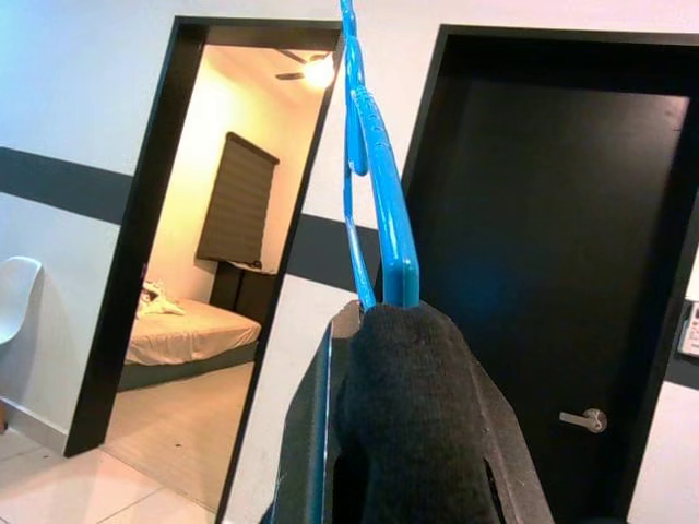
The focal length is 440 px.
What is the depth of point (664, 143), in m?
1.200
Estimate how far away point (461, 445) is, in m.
0.062
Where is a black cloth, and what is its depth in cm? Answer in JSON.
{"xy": [409, 425], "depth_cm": 6.3}
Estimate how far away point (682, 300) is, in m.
1.105
